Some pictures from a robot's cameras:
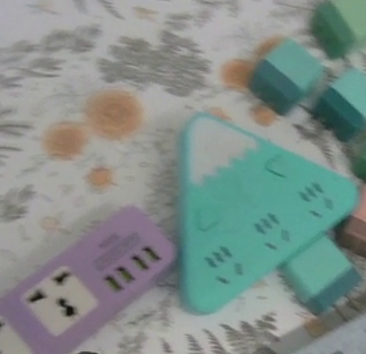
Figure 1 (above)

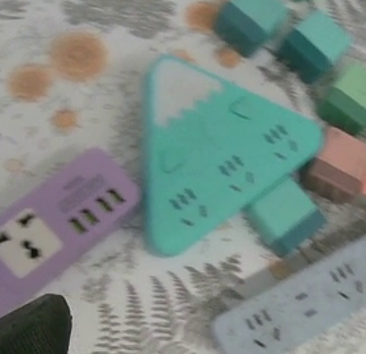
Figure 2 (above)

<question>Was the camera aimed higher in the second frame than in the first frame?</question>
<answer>no</answer>
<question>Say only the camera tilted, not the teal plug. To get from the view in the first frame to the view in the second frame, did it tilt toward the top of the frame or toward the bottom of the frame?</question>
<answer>toward the bottom of the frame</answer>
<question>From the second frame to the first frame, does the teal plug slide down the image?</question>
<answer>yes</answer>
